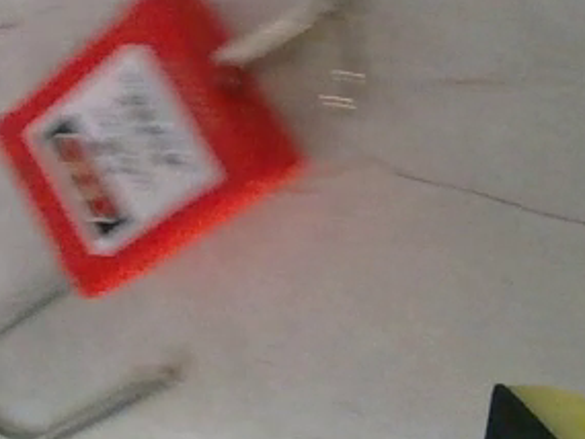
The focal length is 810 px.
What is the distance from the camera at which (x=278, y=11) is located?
0.144m

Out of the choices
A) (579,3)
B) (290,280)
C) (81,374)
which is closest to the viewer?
(579,3)

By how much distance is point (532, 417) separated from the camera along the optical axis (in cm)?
8.6

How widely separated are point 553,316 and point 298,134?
0.172 feet

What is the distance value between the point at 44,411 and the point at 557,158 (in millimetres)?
121

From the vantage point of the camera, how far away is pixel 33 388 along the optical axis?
0.595 feet

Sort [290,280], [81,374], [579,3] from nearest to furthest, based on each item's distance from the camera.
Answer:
[579,3]
[290,280]
[81,374]

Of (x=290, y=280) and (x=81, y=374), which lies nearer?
(x=290, y=280)

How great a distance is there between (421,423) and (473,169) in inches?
1.84

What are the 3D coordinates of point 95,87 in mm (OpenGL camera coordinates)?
(-35, 23, -138)

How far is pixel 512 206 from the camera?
0.138 metres

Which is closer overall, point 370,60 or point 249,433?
point 370,60

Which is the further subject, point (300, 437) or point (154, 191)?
point (300, 437)

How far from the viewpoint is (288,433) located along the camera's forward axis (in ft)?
0.527

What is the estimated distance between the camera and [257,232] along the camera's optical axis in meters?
0.154

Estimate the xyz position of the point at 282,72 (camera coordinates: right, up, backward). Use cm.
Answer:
(-0.2, 2.7, -14.6)

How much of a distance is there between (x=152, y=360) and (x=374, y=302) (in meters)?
0.050

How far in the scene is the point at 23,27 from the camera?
164 millimetres

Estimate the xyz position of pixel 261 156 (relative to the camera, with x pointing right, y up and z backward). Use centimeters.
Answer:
(-0.5, 1.0, -13.4)

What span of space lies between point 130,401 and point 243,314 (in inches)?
1.35

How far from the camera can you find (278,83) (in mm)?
147

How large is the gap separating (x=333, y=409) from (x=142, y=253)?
0.047m

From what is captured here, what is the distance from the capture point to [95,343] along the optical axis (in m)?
0.173
